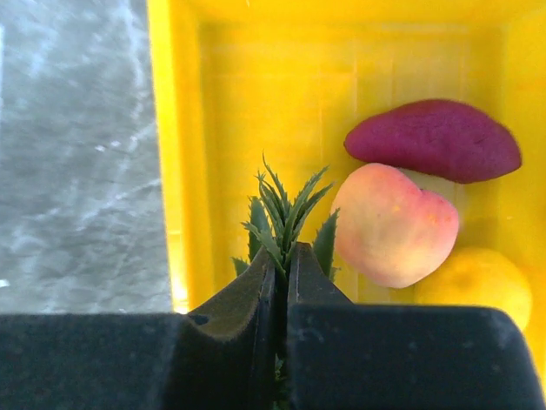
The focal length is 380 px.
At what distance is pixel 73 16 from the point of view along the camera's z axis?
0.847 ft

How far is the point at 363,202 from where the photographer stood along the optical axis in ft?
0.682

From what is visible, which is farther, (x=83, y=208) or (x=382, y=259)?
(x=83, y=208)

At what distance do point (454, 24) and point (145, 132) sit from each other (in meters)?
0.230

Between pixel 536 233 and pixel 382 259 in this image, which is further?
pixel 536 233

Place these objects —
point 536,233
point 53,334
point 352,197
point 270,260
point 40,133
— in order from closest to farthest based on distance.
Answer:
point 53,334
point 270,260
point 352,197
point 536,233
point 40,133

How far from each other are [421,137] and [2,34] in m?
0.280

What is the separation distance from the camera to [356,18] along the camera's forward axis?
0.246 meters

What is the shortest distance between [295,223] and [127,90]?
7.25 inches

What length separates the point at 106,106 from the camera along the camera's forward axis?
267mm

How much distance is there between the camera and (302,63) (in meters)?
0.261

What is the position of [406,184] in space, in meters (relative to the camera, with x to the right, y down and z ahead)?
(0.079, -0.012, 0.217)

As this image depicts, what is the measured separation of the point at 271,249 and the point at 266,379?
6.1 cm

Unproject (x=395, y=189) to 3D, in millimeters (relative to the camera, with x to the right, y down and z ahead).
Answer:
(70, -9, 212)

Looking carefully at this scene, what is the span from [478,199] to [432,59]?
11.0 centimetres

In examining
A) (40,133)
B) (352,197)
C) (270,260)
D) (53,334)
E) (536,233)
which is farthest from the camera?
(40,133)

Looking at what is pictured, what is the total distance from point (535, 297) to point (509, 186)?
78 mm

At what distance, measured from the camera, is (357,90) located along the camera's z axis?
0.264 meters

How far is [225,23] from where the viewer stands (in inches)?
10.01

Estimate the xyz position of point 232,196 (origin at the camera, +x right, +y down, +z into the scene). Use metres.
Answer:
(-0.028, -0.006, 0.275)

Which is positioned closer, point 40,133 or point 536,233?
point 536,233

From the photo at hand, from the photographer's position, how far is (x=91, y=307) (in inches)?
11.41

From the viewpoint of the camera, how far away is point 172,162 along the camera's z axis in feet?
0.692
